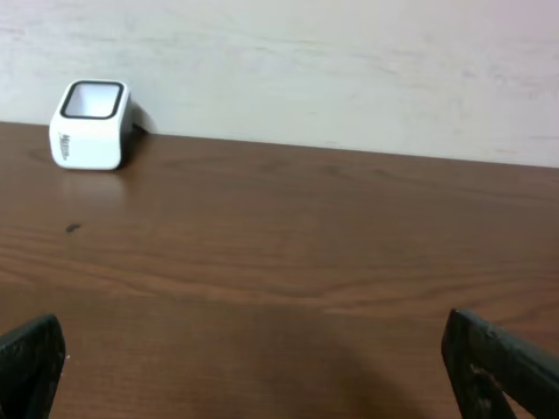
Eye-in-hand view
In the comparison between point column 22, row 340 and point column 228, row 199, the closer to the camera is point column 22, row 340.
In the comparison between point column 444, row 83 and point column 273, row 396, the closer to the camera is point column 273, row 396.
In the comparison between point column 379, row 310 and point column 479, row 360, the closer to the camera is point column 479, row 360.
